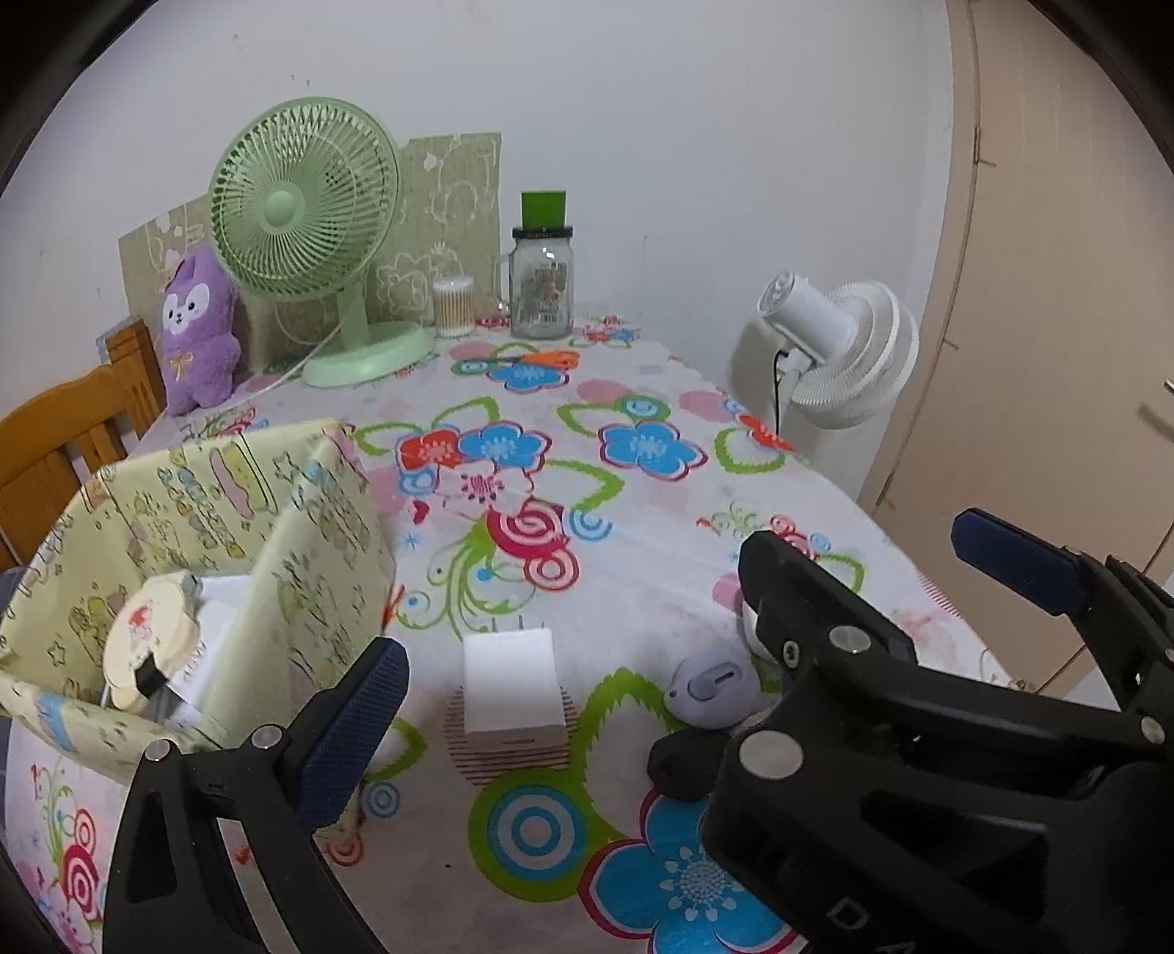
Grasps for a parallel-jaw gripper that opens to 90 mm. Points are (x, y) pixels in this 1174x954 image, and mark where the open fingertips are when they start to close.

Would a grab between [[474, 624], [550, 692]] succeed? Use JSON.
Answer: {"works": false, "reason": "finger_hits_object"}

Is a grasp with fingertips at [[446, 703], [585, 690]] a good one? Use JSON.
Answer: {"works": true}

